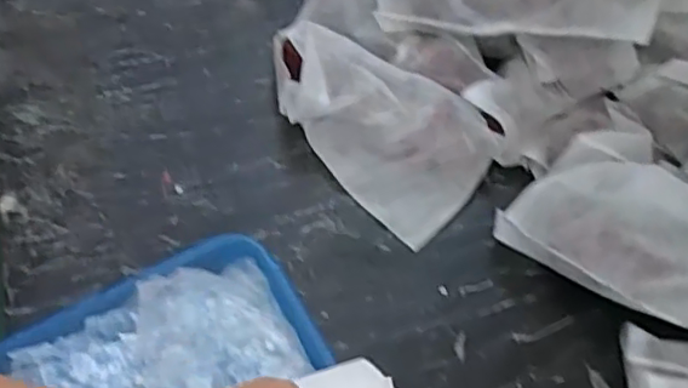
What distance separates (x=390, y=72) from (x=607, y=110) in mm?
244

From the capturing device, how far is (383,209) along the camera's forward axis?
762mm

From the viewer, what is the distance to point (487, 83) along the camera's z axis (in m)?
0.778

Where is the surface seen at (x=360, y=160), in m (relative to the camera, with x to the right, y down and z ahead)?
(0.018, -0.037, 0.773)

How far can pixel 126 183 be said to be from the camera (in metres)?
0.802

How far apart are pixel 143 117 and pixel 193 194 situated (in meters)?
0.138

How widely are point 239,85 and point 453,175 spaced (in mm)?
295

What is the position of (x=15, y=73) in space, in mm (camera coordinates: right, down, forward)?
(-426, -156, 900)

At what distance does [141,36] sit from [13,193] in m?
0.266

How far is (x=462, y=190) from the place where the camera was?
2.476 ft

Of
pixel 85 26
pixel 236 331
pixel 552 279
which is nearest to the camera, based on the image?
pixel 236 331

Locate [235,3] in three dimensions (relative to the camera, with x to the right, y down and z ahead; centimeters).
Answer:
(-15.1, -26.6, 96.8)

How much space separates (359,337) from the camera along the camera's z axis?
685mm

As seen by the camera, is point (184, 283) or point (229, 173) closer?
point (184, 283)

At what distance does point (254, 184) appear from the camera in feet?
2.593

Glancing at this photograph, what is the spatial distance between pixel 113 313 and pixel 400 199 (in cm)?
31.7

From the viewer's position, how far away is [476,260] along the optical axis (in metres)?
0.735

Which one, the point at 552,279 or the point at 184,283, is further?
the point at 552,279

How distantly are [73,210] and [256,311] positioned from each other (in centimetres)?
29.3

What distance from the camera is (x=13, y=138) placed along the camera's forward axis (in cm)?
84.7

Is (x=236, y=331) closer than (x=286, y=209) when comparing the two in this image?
Yes

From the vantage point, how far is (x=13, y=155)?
82.2 centimetres

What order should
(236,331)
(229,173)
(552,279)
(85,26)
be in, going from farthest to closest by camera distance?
1. (85,26)
2. (229,173)
3. (552,279)
4. (236,331)
